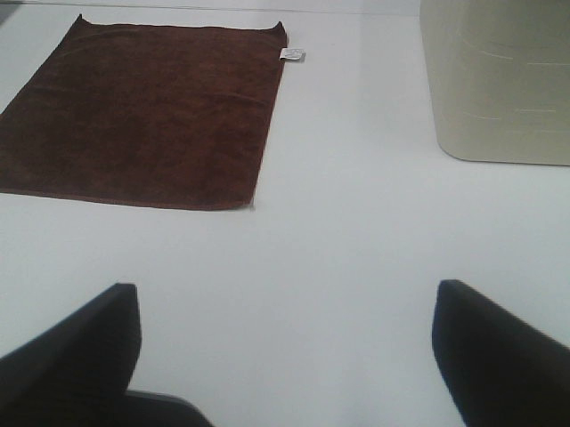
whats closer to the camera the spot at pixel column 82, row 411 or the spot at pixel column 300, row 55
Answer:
the spot at pixel column 82, row 411
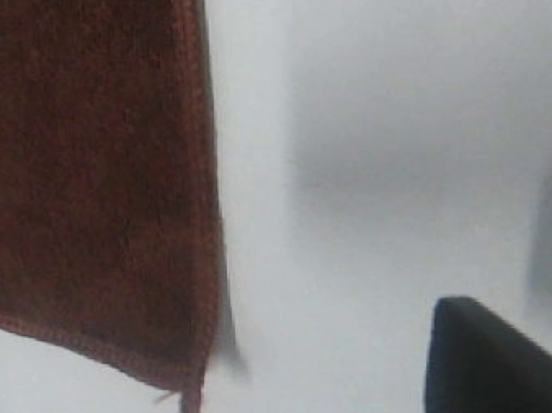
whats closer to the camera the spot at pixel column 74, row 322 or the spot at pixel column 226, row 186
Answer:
the spot at pixel column 226, row 186
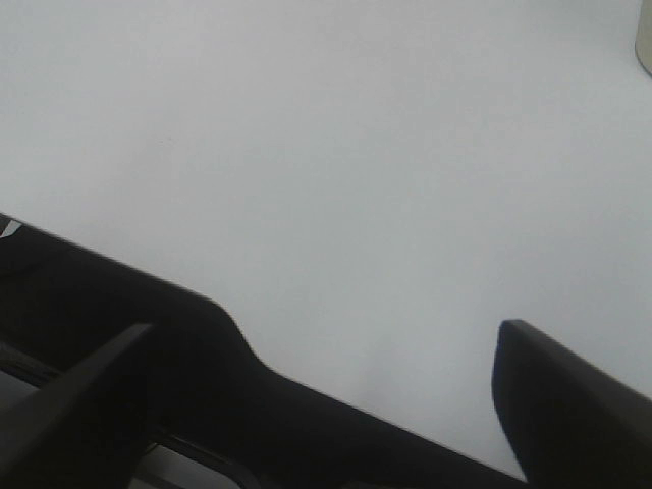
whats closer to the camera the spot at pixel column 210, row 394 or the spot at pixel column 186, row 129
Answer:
the spot at pixel column 210, row 394
